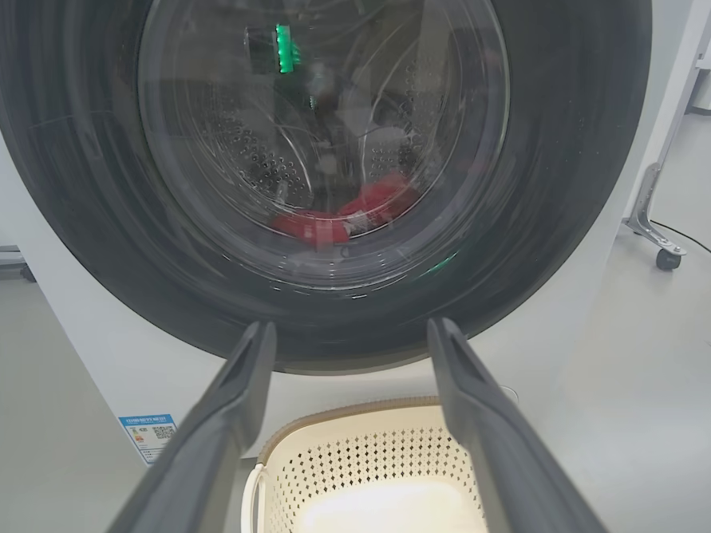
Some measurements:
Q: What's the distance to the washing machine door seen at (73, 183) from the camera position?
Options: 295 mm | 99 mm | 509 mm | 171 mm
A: 295 mm
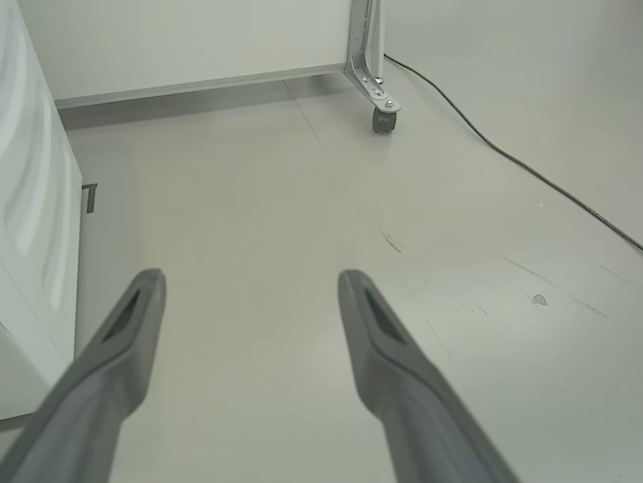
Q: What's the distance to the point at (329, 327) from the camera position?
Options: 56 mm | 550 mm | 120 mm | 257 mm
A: 550 mm
